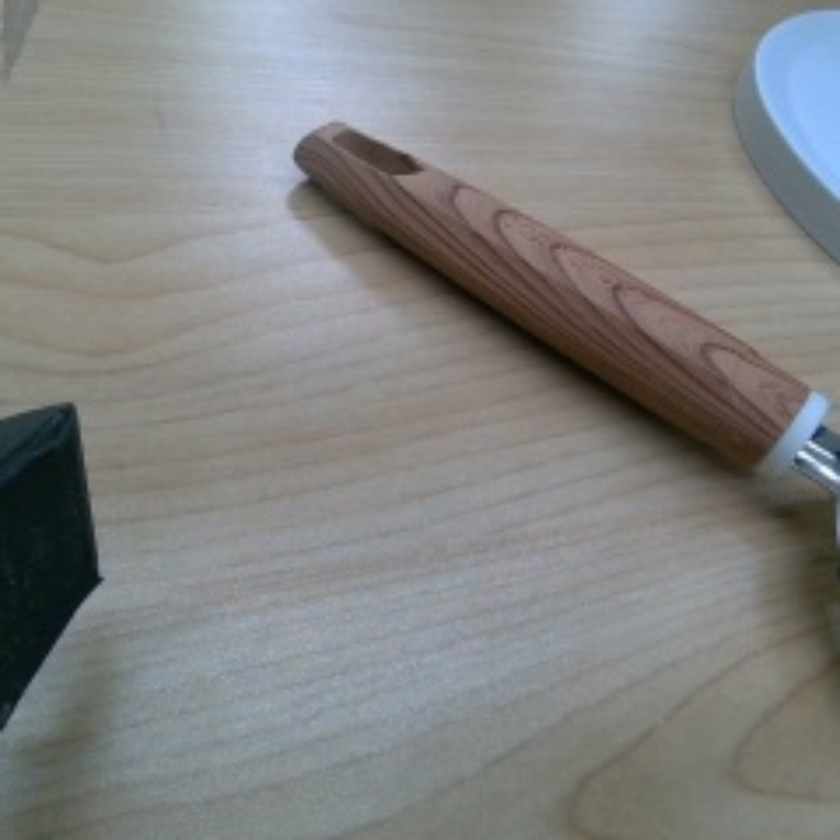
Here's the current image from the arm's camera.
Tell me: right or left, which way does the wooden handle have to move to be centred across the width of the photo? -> Left
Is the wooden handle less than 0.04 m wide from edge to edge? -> Yes
